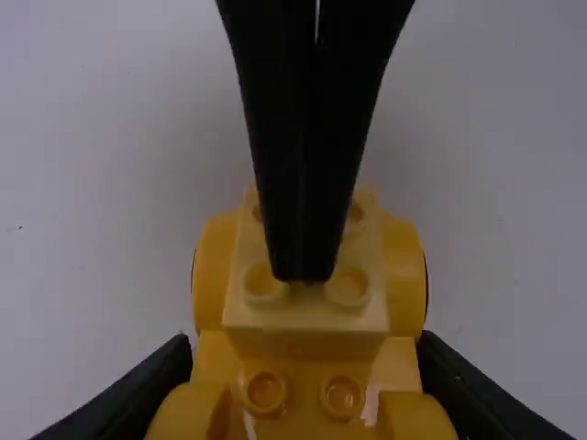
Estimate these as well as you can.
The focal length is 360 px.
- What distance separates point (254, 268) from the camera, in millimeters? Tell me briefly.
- Relative to the camera, point (254, 268) sits at a depth of 71 millimeters.
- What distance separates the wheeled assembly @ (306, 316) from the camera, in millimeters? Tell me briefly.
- Relative to the camera, the wheeled assembly @ (306, 316) sits at a depth of 66 millimeters.
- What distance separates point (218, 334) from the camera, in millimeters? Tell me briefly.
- Relative to the camera, point (218, 334) sits at a depth of 80 millimeters.
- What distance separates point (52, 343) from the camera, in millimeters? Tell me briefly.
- Relative to the camera, point (52, 343) sits at a depth of 104 millimeters.
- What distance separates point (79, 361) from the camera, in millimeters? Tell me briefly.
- Relative to the camera, point (79, 361) sits at a depth of 101 millimeters.
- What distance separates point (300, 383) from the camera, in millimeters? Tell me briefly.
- Relative to the camera, point (300, 383) sits at a depth of 72 millimeters.
